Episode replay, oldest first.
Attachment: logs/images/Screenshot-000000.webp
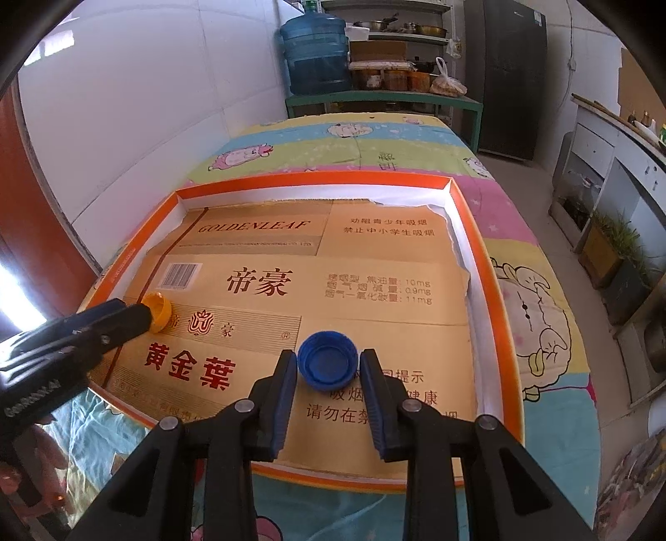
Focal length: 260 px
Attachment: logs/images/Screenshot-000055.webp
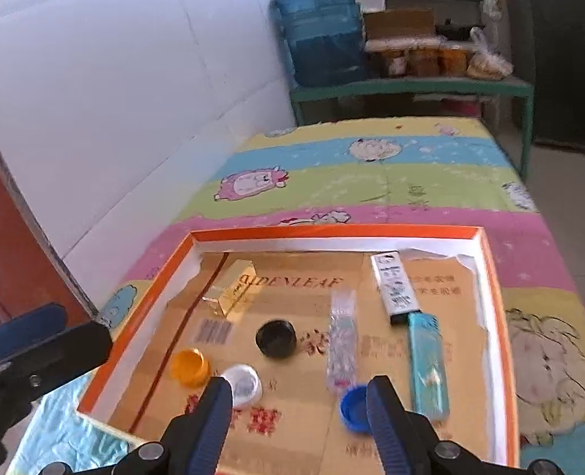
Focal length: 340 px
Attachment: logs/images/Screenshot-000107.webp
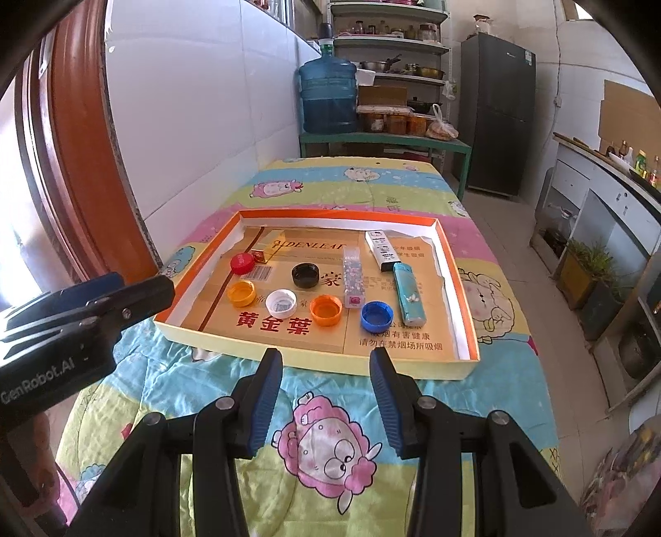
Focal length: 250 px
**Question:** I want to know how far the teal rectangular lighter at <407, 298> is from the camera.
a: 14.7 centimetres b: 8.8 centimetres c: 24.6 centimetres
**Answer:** c

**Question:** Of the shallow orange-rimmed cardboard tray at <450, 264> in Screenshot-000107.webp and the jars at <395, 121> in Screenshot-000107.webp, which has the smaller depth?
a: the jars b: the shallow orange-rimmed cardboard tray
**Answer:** b

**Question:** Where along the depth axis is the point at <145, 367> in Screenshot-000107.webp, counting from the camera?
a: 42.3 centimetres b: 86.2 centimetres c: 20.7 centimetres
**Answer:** c

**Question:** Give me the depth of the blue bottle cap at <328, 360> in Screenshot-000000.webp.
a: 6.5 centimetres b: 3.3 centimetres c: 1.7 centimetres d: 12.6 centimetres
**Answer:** d

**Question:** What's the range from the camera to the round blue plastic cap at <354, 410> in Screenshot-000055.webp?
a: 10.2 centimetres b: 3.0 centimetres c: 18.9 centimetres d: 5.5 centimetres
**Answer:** c

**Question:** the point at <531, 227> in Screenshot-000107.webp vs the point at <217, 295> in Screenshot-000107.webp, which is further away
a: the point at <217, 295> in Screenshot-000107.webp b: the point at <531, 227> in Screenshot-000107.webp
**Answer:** b

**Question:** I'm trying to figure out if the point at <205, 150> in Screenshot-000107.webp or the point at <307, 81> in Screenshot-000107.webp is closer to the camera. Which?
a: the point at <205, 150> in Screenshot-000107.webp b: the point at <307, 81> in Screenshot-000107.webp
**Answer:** a

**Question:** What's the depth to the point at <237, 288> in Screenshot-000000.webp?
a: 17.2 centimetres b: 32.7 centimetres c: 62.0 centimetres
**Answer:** a

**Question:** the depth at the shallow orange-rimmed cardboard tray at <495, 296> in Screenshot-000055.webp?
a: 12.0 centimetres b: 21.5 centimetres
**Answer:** b

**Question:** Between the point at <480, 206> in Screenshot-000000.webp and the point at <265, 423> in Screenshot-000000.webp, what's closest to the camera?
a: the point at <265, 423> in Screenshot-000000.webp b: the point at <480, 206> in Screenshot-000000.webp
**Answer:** a

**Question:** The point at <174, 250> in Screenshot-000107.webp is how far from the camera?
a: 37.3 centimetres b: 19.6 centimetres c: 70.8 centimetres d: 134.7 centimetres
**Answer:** a

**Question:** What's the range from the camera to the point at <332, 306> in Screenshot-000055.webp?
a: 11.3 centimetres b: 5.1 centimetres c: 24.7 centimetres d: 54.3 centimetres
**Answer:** c

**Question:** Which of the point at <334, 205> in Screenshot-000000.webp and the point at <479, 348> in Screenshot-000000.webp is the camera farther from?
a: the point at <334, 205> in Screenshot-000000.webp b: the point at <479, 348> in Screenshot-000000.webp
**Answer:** a

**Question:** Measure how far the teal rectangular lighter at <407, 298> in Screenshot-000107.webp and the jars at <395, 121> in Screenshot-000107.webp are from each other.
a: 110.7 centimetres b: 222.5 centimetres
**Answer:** a

